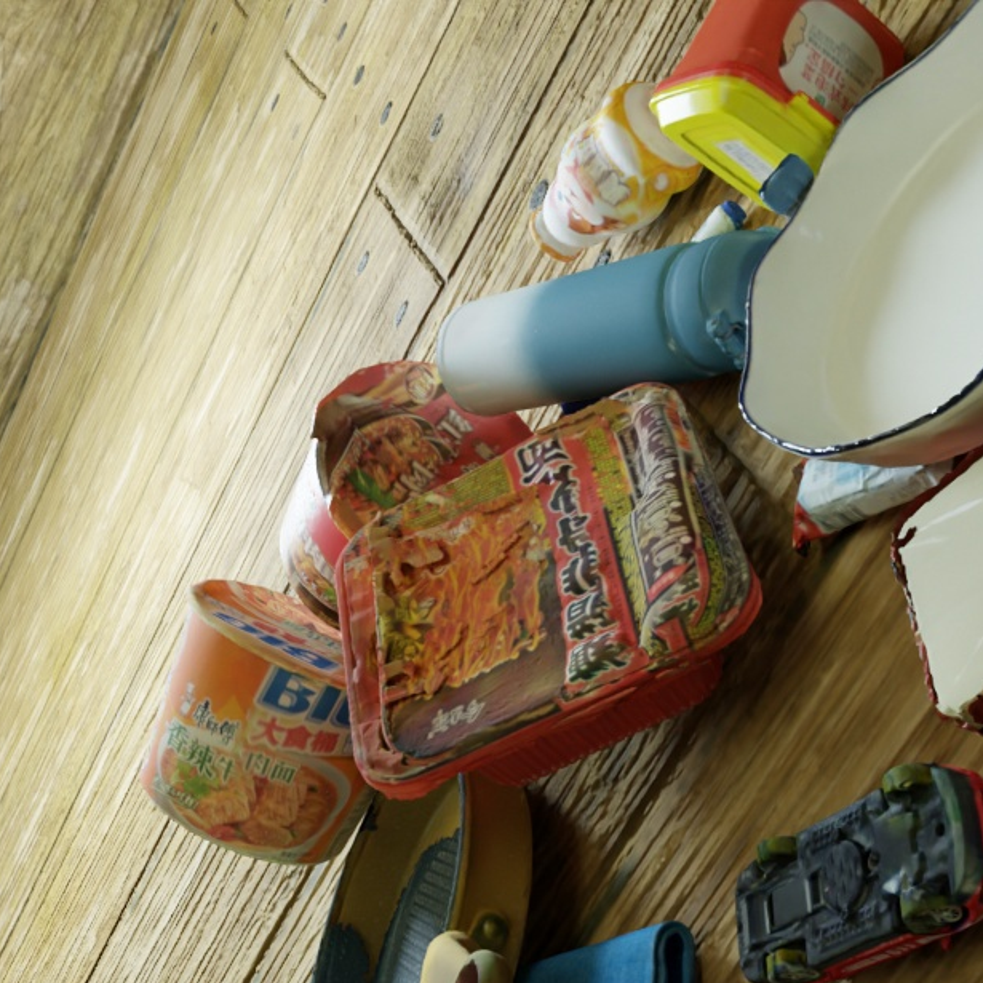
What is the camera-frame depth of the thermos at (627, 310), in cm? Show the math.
Edges: (436, 368), (749, 294)
Actual size across the line of sight ≈ 15.6 cm
Apparent size = √((749 - 436)² + (368 - 294)²) = 322 px
Focal length ≈ 1470 px
Depth = focal length · actual size / apparent size = 1470 · 15.6 / 322 = 71.2 cm
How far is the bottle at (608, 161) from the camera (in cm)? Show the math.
Edges: (539, 243), (660, 128)
Actual size across the line of sight ≈ 9.0 cm
Apparent size = √((660 - 539)² + (243 - 128)²) = 167 px
Depth = focal length · actual size / apparent size = 1470 · 9.0 / 167 = 79.2 cm
